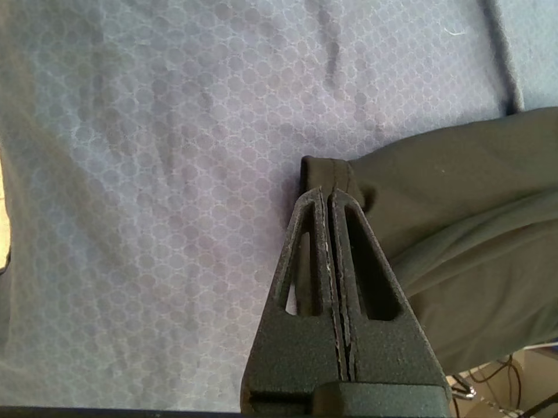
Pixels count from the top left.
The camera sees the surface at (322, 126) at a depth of 19 cm.
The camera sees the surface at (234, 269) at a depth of 18 cm.
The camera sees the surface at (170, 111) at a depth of 16 cm.
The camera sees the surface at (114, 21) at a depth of 16 cm.
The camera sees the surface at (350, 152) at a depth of 20 cm.
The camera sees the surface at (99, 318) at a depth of 17 cm.
